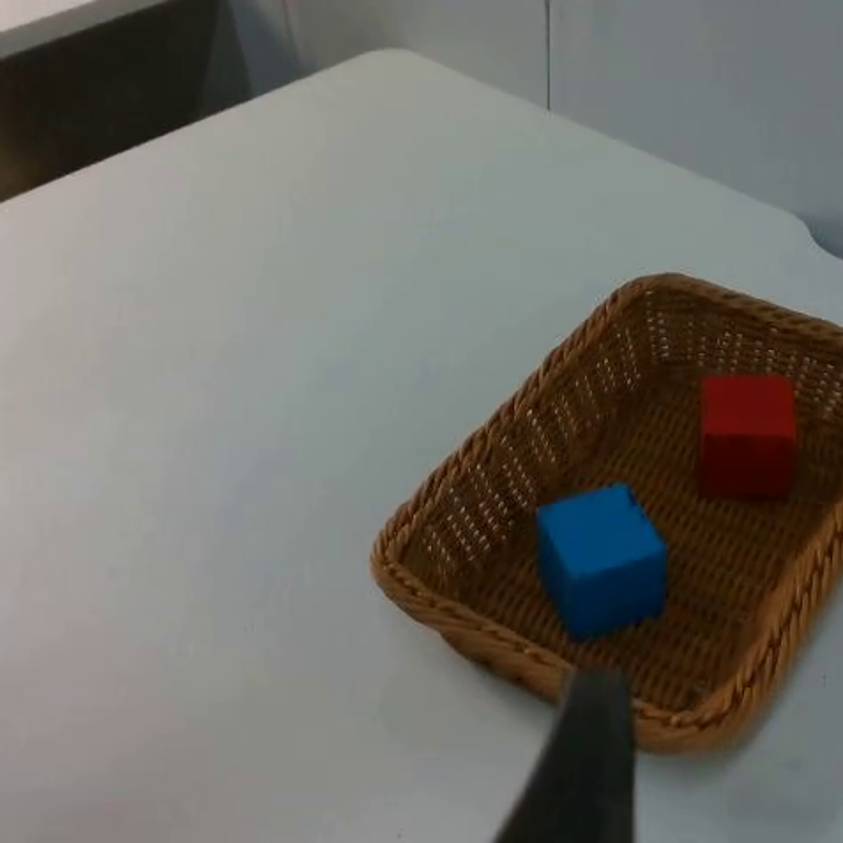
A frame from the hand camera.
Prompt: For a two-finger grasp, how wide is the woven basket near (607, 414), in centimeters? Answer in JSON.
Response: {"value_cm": 19.8}

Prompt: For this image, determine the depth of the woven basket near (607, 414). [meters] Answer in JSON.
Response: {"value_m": 0.648}

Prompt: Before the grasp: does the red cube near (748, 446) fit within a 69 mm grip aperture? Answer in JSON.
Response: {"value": true}

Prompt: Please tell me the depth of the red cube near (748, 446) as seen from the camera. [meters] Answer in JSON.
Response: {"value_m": 0.573}

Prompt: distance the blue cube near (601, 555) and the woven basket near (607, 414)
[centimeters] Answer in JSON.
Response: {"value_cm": 15.5}

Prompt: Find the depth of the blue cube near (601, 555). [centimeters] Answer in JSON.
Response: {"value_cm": 51.1}

